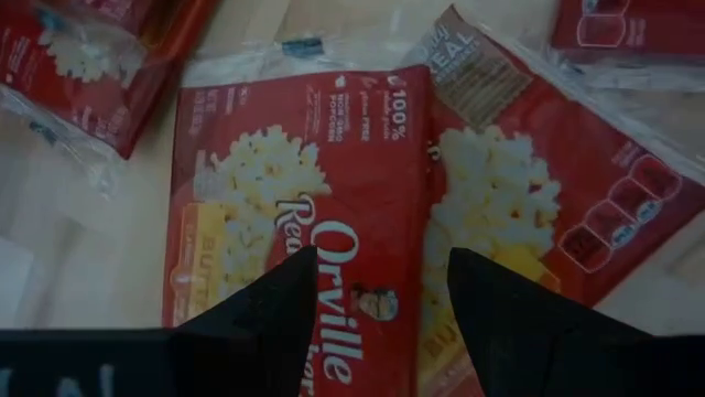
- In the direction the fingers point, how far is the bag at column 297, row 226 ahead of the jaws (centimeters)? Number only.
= 1.9
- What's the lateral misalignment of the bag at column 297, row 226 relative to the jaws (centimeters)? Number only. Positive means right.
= -3.0
